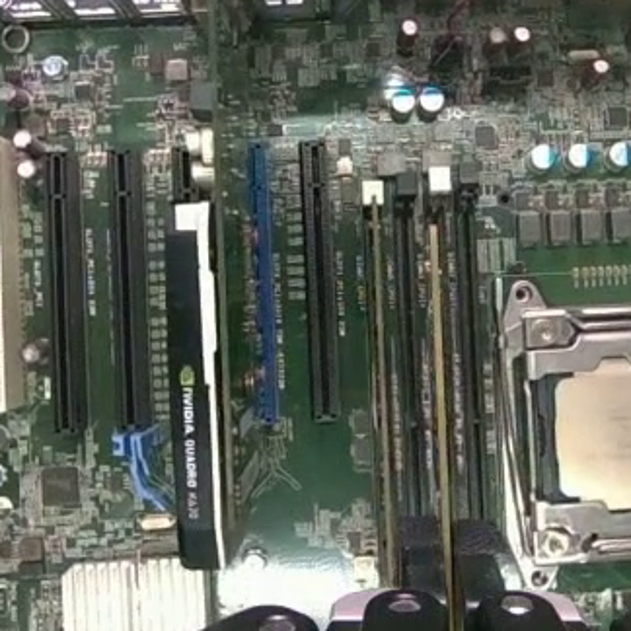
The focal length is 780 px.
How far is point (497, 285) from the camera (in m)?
0.255
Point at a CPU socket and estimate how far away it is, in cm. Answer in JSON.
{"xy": [618, 443], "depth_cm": 25.2}
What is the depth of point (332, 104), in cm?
25.9
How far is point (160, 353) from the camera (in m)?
0.250
